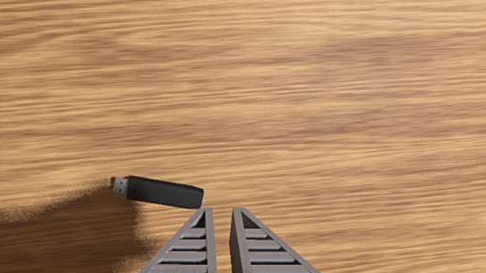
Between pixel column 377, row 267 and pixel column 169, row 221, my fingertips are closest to pixel column 169, row 221.
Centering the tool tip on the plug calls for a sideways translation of 2.7 centimeters left.
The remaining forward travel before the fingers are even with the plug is 4.9 centimeters.
